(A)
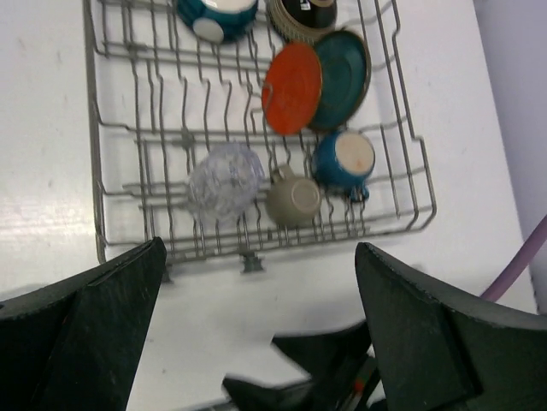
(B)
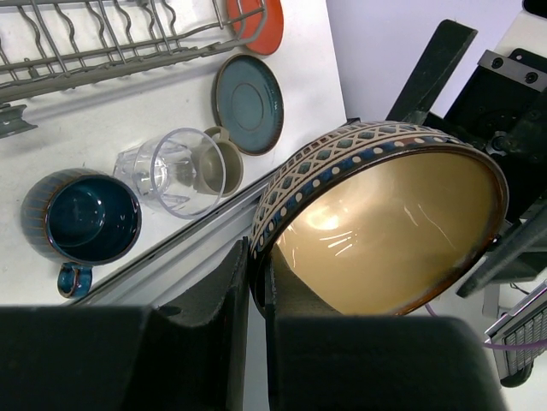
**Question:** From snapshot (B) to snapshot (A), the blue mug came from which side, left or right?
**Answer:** Left.

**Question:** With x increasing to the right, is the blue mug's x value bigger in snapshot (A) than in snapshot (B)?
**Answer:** Yes.

